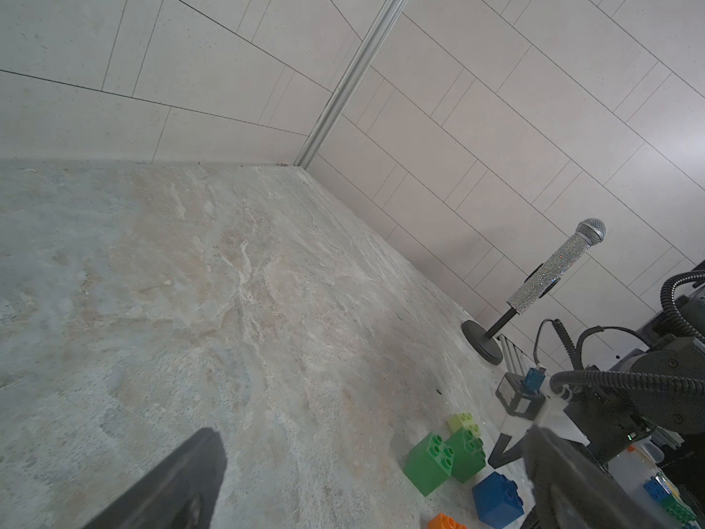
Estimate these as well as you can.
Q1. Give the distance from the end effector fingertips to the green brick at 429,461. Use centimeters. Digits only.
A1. 27.1

